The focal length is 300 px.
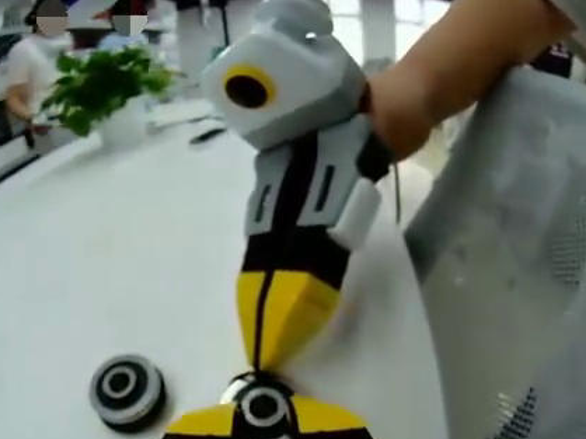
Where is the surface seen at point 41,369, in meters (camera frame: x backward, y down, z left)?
(-0.129, 0.096, 0.171)

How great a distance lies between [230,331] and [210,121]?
802 millimetres

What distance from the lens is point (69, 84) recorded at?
1.757ft

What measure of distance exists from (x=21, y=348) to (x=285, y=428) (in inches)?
8.26

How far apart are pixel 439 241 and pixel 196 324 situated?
0.21 meters

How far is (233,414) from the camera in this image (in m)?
0.09

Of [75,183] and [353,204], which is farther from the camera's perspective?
[75,183]

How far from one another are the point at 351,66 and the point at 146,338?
20.5cm

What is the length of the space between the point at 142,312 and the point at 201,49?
5.37 metres

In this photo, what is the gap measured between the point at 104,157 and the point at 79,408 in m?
0.69

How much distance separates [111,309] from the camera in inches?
7.32

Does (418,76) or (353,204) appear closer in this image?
(353,204)

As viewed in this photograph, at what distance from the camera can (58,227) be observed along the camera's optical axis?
0.31 m

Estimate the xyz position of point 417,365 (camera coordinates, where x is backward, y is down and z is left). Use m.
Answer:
(-0.147, 0.080, -0.075)

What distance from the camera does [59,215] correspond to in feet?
1.15

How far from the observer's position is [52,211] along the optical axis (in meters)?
0.37

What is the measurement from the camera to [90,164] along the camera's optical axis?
1.971 feet

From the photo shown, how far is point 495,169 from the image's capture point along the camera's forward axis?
7.96 inches

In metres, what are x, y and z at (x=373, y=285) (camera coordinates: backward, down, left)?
(-0.209, 0.046, -0.060)

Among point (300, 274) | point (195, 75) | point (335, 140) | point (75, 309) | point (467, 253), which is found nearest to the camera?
point (300, 274)

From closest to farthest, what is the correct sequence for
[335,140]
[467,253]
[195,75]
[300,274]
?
1. [300,274]
2. [335,140]
3. [467,253]
4. [195,75]

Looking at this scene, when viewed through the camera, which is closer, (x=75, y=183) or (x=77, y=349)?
(x=77, y=349)

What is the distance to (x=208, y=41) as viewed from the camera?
170.28 inches
